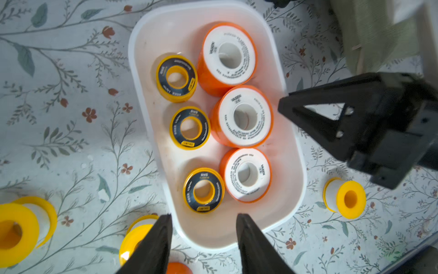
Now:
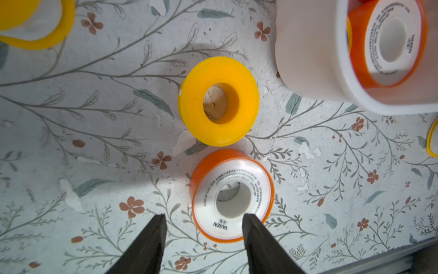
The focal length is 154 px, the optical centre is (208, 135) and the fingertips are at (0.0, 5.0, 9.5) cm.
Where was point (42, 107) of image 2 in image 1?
out of view
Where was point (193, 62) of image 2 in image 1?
[130, 219]
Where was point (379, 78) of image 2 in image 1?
[246, 197]
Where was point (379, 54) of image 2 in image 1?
[241, 185]
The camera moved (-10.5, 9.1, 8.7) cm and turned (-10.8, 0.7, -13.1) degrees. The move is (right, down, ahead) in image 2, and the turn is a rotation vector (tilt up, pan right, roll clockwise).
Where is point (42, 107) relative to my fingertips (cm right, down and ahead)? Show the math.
Same point in image 1: out of view, so can't triangulate
Depth by eye ≈ 10.6 cm
Right of the camera = (x − centre x) × depth ÷ focal length = (42 − 208) × 10.6 ÷ 154 = -11.4 cm
Down from the camera = (y − centre y) × depth ÷ focal length = (107 − 135) × 10.6 ÷ 154 = -1.9 cm
Offset = (right, down, depth) − fingertips = (-11.4, -1.9, 10.6) − (0.0, 5.0, 9.5) = (-11.4, -6.9, 1.1) cm
Between the fingers? no
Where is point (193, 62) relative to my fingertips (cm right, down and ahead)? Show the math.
Same point in image 1: (130, 219)
Lens distortion: small, but non-square pixels can throw off triangulation
Depth by eye ≈ 12.0 cm
Right of the camera ≈ -1.2 cm
Down from the camera ≈ -5.4 cm
Offset = (right, down, depth) − fingertips = (-1.2, -5.4, 12.0) − (0.0, 5.0, 9.5) = (-1.2, -10.4, 2.5) cm
Between the fingers? no
